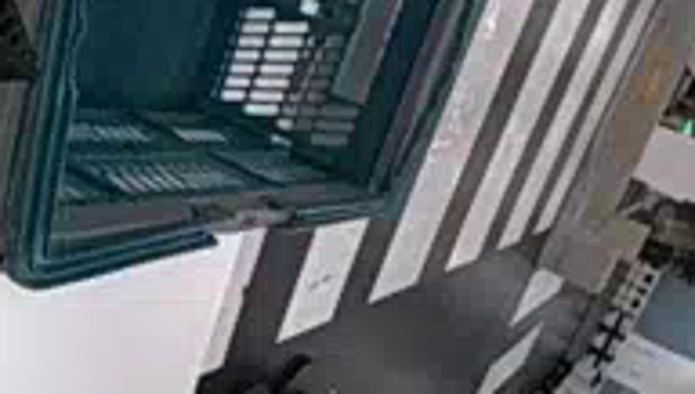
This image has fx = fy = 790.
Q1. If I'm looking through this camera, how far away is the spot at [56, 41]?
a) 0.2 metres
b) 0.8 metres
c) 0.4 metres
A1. a

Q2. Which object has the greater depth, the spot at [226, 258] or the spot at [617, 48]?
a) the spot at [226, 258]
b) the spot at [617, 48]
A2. b

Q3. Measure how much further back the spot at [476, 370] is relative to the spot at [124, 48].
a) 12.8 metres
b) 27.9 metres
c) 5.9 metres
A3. c

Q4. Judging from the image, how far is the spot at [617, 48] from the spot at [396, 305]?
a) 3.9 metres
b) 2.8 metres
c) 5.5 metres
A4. b

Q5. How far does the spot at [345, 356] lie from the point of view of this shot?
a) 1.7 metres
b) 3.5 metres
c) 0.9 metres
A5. b

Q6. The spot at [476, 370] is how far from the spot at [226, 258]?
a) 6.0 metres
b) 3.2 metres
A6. a

